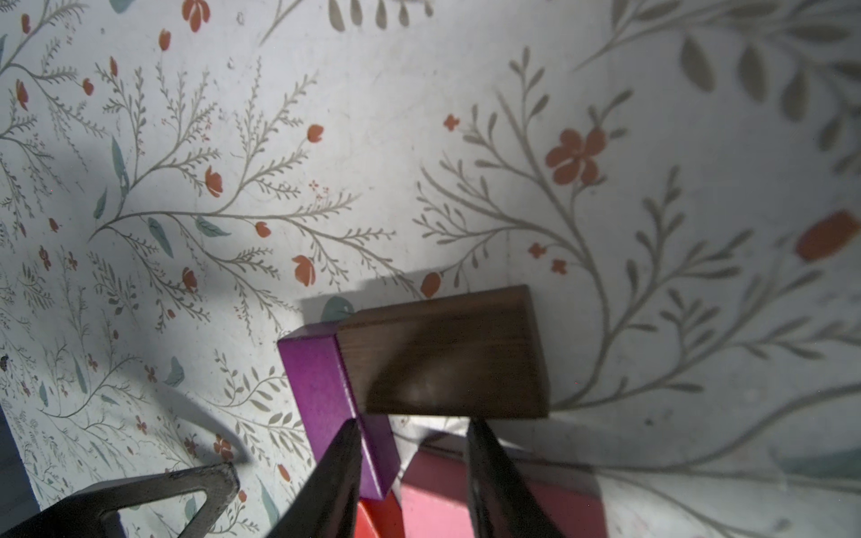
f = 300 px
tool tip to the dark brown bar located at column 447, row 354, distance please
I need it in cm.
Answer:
approx. 3.2 cm
